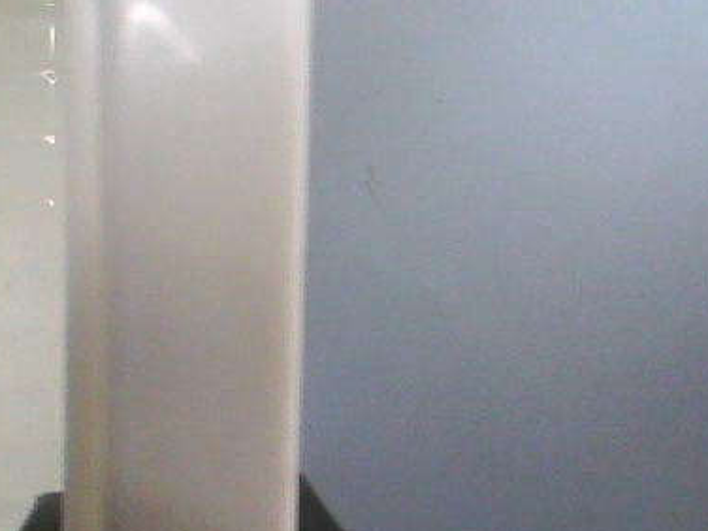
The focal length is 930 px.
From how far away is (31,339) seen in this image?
27.5 cm

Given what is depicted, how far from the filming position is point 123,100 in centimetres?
7.6

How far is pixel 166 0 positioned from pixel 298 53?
0.037 ft

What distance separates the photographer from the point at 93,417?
0.078 metres

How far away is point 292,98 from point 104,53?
0.051 ft

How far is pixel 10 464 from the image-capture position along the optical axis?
27.5 cm

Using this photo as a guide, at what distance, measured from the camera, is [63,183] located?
27.5 centimetres

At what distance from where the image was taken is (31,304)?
10.80 inches

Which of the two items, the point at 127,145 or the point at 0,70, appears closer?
the point at 127,145

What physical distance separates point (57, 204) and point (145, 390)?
0.211 metres

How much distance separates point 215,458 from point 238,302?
0.045ft

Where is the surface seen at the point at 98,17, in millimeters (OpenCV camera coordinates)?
(-20, -20, 75)

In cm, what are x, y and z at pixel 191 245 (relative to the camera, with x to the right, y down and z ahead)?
(-1.4, -0.2, 7.8)

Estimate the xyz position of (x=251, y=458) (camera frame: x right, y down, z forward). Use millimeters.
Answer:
(-9, 17, 81)

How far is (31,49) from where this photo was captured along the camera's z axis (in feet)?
0.904

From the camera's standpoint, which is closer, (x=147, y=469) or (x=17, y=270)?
(x=147, y=469)

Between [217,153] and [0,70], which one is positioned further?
[0,70]

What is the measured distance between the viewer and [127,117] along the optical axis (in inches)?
2.97

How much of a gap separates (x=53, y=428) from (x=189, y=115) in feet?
0.739

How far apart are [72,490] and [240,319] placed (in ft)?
0.070

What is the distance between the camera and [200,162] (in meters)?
0.077
